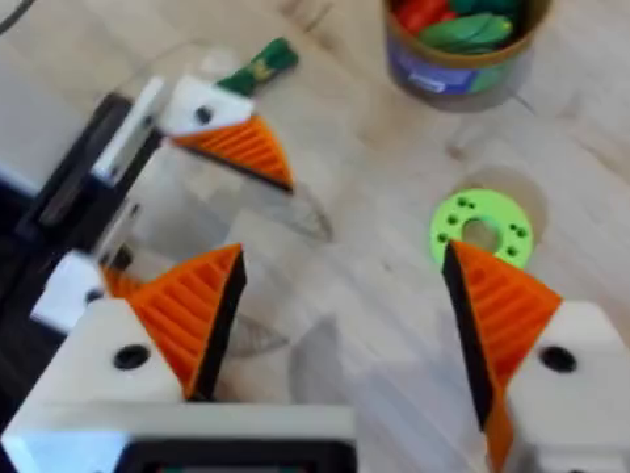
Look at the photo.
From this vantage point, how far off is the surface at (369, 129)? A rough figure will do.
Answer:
47cm.
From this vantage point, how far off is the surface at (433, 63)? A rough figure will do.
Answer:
39cm.
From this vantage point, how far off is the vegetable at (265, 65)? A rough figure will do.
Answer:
48cm.
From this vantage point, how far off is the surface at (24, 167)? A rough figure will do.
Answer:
26cm.
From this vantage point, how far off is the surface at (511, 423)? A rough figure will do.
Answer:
10cm.
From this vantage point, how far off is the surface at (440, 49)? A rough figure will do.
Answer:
40cm.
